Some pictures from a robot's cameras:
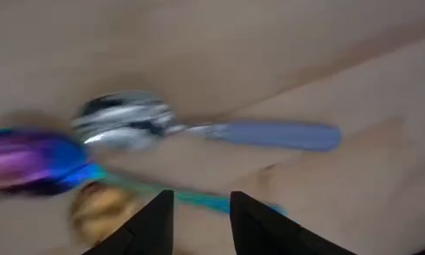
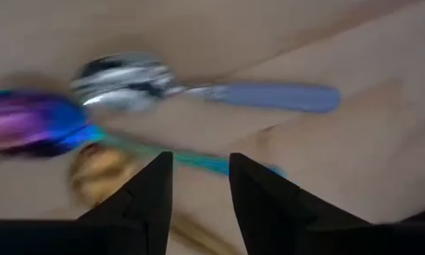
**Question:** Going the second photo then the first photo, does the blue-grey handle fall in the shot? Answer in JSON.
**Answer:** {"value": "yes"}

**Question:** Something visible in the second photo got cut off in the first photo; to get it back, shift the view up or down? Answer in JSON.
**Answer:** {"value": "down"}

